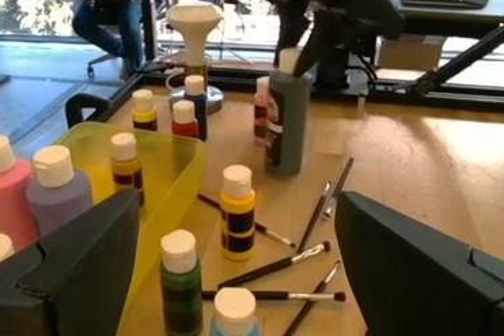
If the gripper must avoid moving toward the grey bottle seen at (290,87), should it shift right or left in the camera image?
Left.
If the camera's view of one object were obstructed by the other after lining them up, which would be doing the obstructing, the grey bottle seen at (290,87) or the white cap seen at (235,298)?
The white cap.
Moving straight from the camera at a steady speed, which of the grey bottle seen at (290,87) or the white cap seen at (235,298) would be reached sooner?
The white cap.
